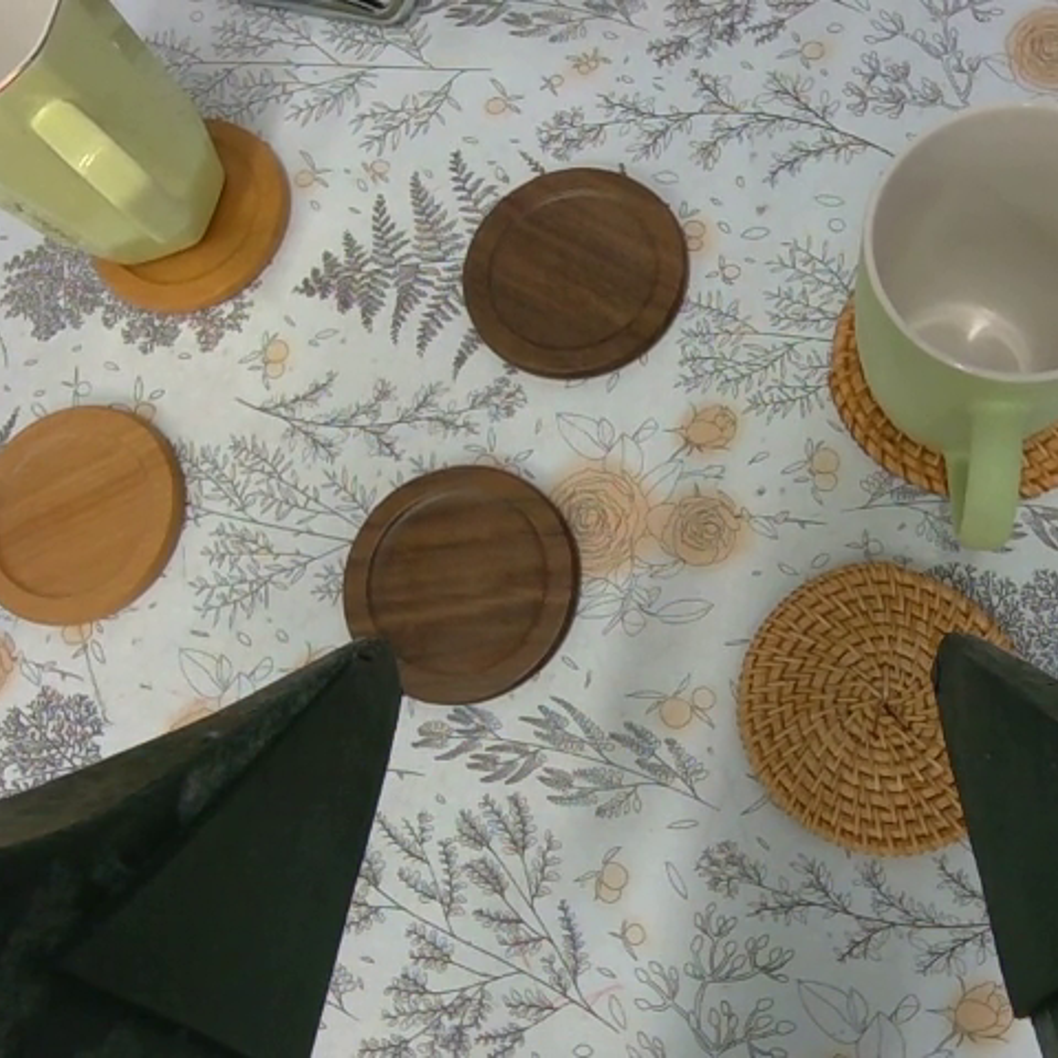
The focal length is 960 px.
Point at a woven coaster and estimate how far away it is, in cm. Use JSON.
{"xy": [838, 715], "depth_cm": 32.8}
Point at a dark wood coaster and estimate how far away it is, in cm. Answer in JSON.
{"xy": [574, 276], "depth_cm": 37.7}
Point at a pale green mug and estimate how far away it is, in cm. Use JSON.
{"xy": [1021, 232], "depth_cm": 29.5}
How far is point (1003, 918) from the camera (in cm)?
12.1
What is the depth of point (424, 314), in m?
0.39
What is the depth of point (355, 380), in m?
0.38
